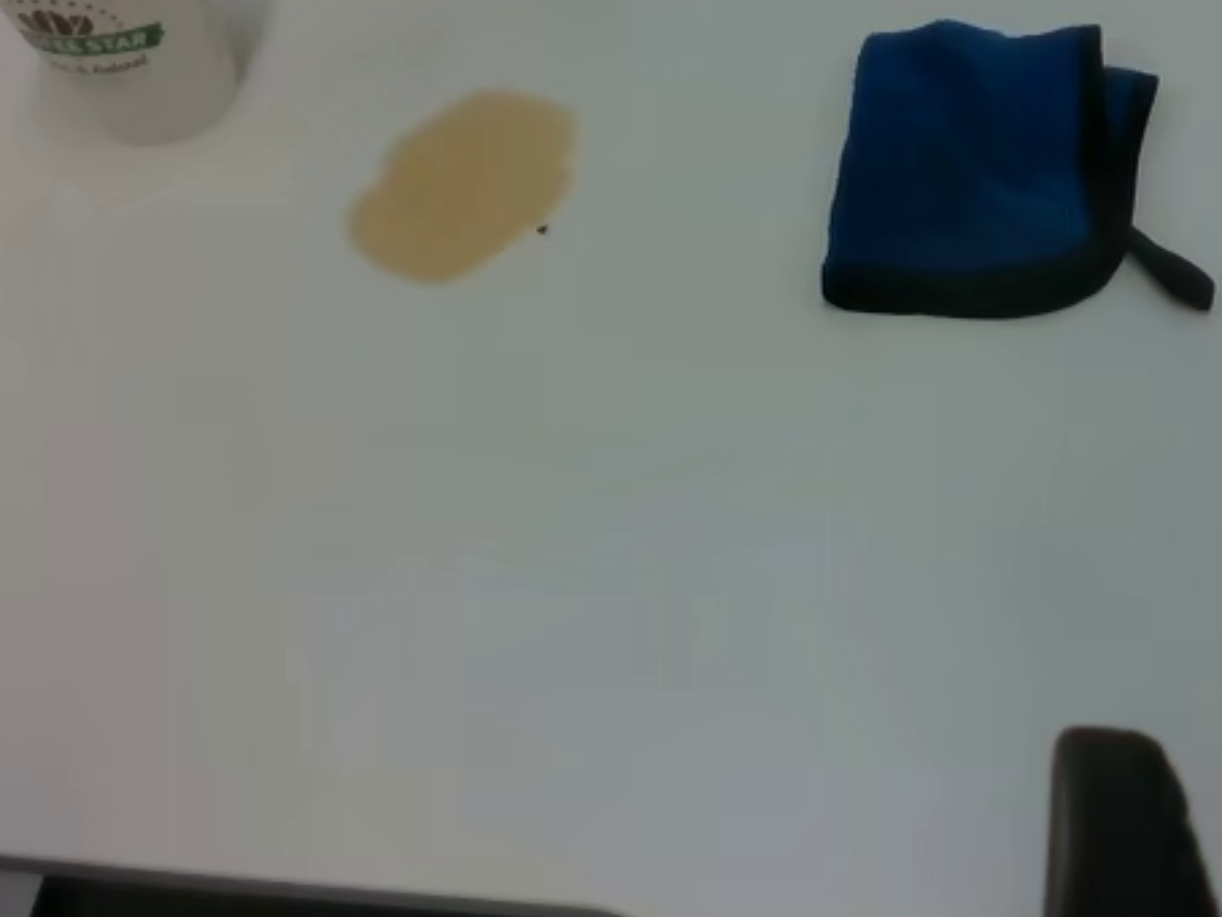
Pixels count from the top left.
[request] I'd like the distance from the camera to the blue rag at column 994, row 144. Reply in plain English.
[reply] The range from the camera to the blue rag at column 994, row 144 is 0.596 metres.
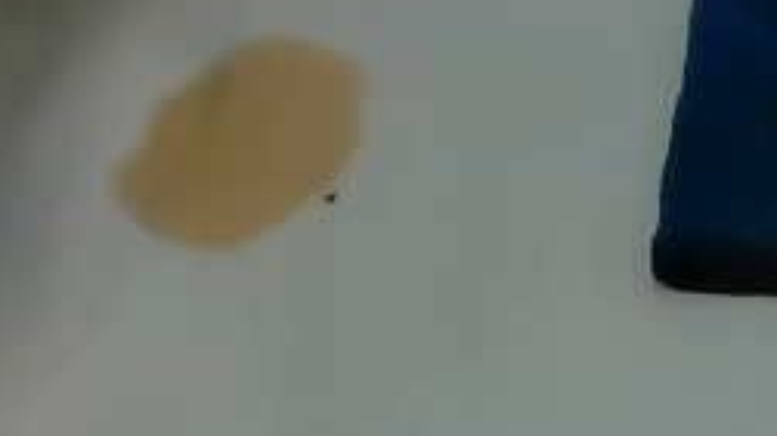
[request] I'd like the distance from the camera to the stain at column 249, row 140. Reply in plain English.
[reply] The range from the camera to the stain at column 249, row 140 is 0.622 metres.
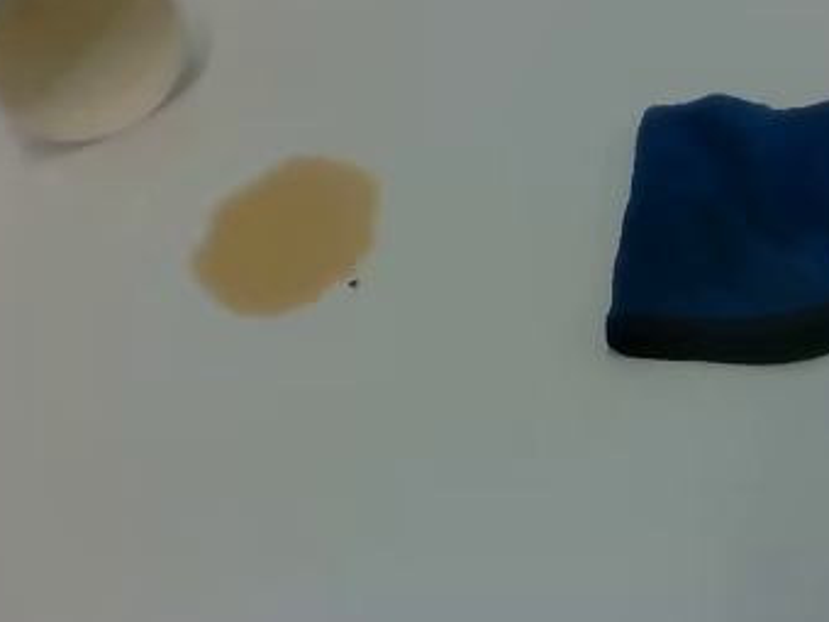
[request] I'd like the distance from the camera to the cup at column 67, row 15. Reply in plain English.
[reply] The range from the camera to the cup at column 67, row 15 is 0.635 metres.
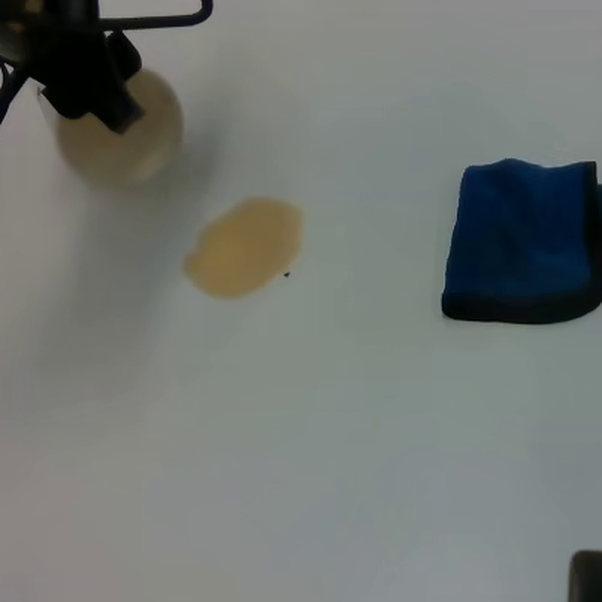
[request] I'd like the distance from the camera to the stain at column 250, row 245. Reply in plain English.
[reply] The range from the camera to the stain at column 250, row 245 is 0.623 metres.
